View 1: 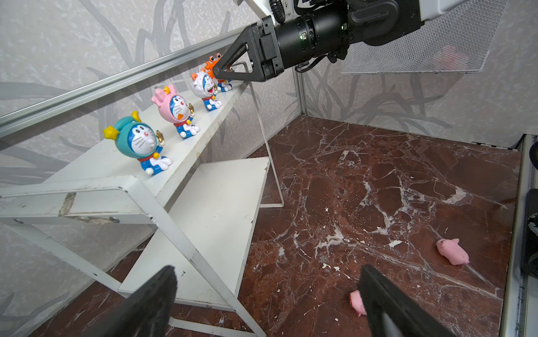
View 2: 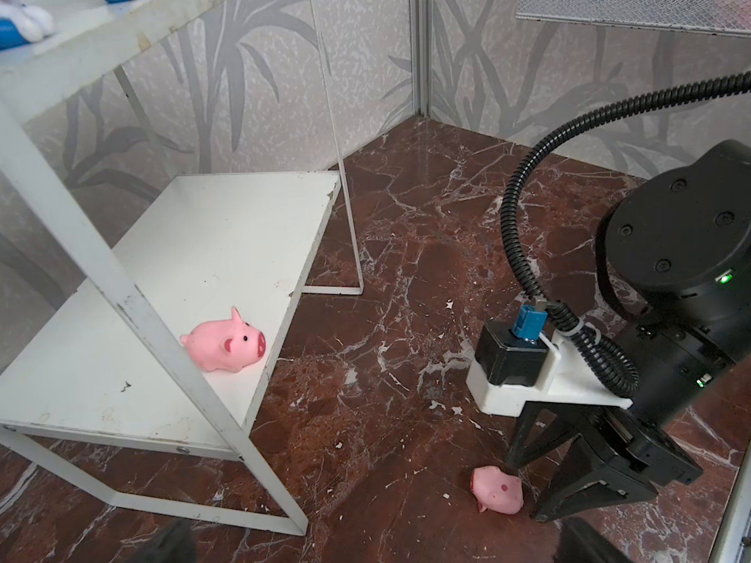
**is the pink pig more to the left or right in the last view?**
left

